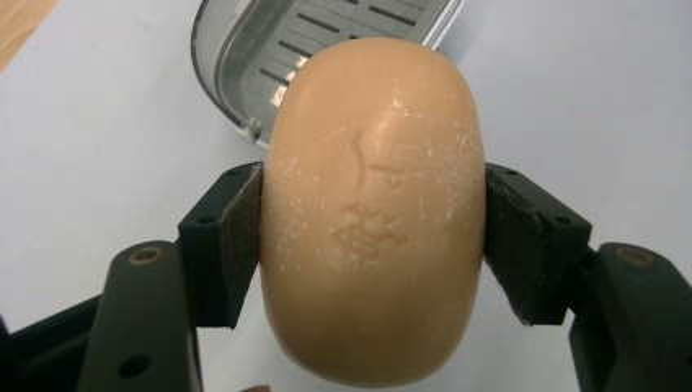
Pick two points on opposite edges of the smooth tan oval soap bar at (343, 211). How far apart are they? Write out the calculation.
True size ≈ 5.7 cm
Edges: (261, 209), (483, 216)
Size in the image = √((483 − 261)² + (216 − 209)²) = 222 px
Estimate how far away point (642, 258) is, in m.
0.07
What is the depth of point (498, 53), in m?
0.19
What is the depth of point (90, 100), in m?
0.20
